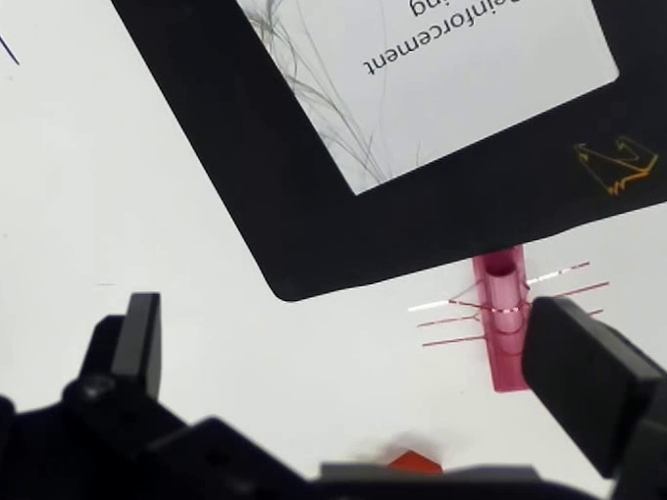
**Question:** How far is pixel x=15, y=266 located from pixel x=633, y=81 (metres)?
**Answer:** 0.585 m.

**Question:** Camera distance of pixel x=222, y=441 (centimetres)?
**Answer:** 9.4 cm.

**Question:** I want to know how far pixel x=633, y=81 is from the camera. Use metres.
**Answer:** 0.556 m.

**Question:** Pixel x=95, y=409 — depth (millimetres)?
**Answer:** 103 mm.

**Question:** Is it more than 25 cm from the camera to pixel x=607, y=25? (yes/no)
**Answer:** Yes.

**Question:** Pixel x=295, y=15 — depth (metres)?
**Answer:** 0.435 m.

